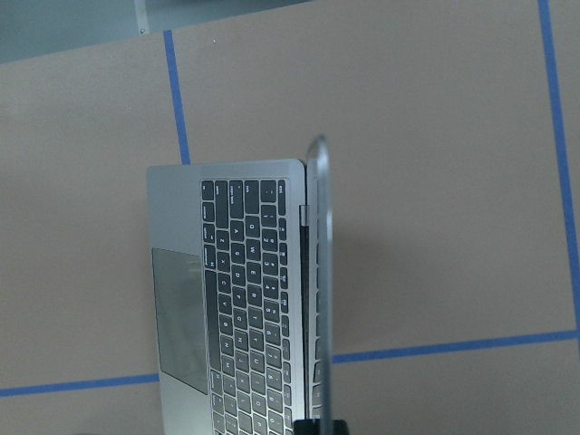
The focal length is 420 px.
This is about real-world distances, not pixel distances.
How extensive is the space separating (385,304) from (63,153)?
1.344ft

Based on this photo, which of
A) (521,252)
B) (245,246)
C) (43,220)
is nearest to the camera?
(245,246)

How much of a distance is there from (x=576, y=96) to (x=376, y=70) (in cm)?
20.6

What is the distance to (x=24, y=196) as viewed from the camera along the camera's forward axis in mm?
498

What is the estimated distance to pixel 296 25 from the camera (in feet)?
1.520

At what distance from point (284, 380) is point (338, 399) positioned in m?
0.200

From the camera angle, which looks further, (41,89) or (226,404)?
(41,89)

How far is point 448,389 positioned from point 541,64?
35.8 cm

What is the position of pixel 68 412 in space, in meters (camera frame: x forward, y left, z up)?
(0.510, 0.270, -0.236)

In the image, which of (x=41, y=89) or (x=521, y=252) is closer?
(x=521, y=252)

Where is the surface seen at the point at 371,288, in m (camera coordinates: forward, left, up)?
(0.465, -0.090, -0.077)

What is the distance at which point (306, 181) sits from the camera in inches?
11.13

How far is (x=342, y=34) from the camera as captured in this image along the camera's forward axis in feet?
1.502

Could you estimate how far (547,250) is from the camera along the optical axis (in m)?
0.441

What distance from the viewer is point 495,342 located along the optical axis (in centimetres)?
45.2

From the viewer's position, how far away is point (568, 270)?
0.439 meters

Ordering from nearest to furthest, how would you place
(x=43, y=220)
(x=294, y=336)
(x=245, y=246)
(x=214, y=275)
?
(x=294, y=336) → (x=245, y=246) → (x=214, y=275) → (x=43, y=220)

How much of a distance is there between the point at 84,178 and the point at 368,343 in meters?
0.378

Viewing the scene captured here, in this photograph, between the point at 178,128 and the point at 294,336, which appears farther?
the point at 178,128

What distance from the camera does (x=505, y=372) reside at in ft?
1.483

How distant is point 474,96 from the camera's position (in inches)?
17.47

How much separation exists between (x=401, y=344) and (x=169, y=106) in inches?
14.76

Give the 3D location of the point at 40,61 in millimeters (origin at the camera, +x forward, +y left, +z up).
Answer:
(497, 296, 188)
